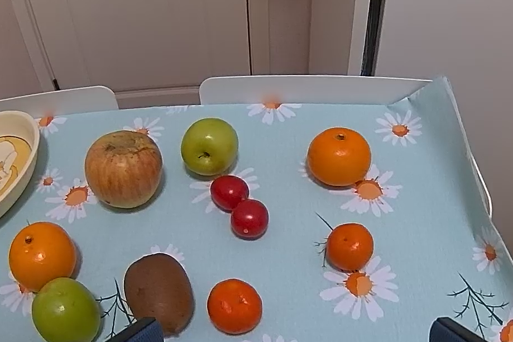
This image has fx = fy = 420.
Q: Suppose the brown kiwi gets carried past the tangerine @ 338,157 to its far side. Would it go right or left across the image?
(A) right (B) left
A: (A)
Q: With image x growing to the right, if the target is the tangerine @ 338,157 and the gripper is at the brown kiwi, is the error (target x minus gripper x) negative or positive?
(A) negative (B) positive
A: (B)
